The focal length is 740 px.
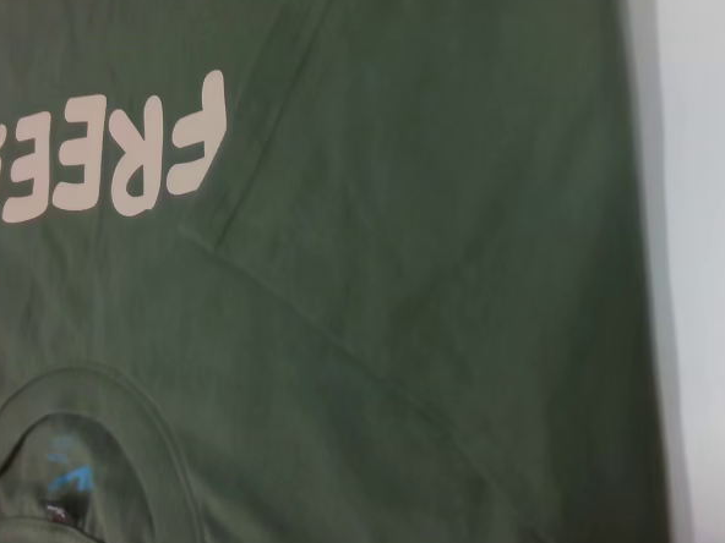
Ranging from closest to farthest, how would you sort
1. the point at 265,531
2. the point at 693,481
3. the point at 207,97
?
1. the point at 693,481
2. the point at 265,531
3. the point at 207,97

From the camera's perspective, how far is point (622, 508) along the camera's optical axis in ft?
0.632

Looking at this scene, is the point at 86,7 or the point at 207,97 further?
the point at 86,7

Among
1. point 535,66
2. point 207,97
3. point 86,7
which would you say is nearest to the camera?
point 535,66

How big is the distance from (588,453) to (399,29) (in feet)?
0.484

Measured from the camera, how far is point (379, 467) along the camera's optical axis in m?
0.235

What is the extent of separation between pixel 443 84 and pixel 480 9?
0.082ft

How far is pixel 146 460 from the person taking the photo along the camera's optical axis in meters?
0.297

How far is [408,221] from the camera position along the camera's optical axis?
0.787ft

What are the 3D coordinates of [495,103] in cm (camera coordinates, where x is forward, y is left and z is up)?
(22.7, -4.0, 5.1)

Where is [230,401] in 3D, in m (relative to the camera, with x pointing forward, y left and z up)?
(0.276, 0.049, -0.049)

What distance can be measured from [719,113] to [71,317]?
0.274 m

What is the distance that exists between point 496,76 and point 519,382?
0.093m

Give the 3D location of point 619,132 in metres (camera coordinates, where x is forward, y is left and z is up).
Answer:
(0.205, -0.070, 0.038)

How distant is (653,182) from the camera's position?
0.649 ft

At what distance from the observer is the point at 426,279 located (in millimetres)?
233

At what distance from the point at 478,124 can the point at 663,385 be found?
0.094 m

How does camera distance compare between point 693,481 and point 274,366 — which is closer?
point 693,481

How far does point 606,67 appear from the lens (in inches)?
8.21

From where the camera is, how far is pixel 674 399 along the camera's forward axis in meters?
0.189

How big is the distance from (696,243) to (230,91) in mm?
184

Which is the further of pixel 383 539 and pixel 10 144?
pixel 10 144

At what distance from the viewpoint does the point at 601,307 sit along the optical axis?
201 mm
